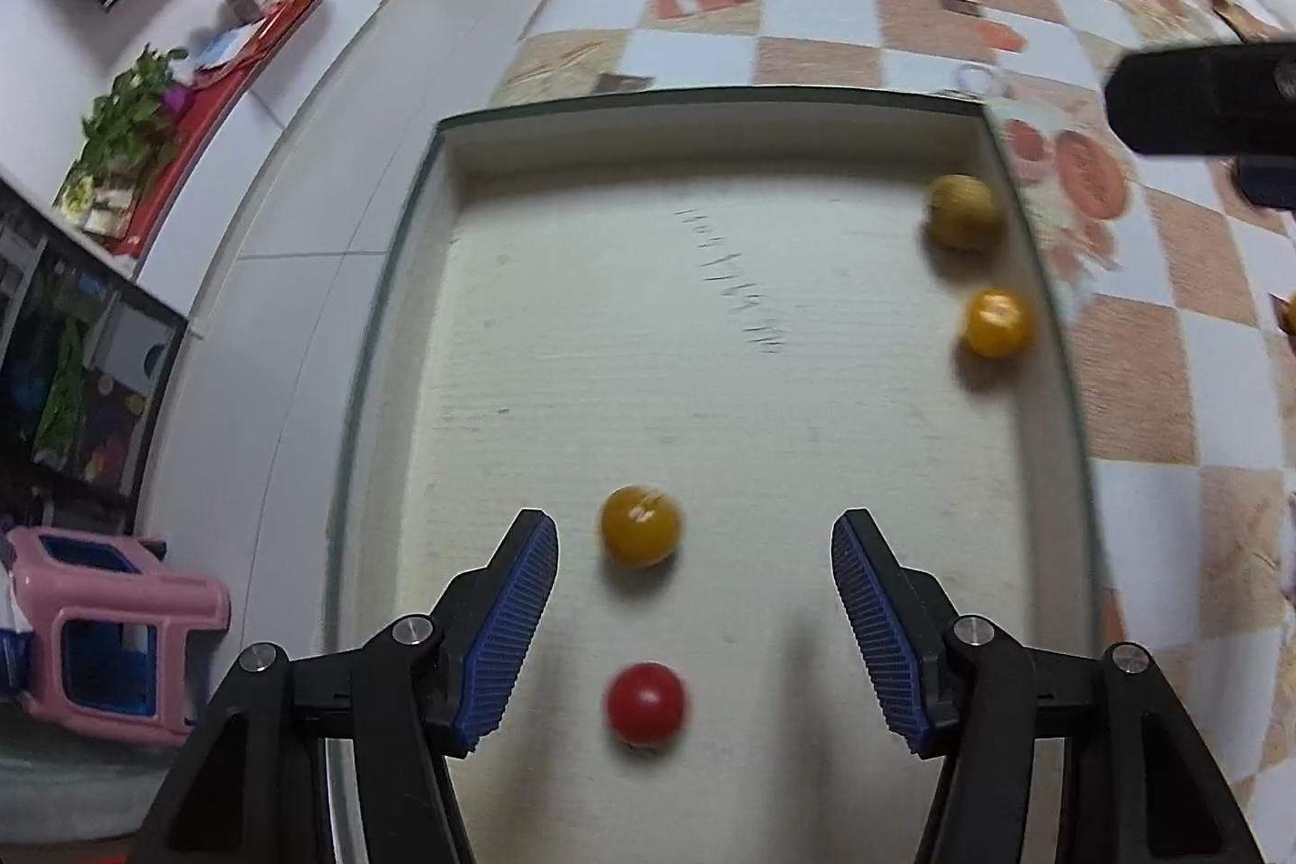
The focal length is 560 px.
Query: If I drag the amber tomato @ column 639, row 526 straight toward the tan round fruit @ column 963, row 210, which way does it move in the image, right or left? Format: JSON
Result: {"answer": "right"}
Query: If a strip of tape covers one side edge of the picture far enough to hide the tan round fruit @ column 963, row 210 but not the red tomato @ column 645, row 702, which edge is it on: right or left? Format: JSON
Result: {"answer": "right"}
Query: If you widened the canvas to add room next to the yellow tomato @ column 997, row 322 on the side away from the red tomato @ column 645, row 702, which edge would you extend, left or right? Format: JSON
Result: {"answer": "right"}
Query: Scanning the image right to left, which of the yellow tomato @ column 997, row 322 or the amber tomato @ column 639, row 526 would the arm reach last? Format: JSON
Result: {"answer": "the amber tomato"}
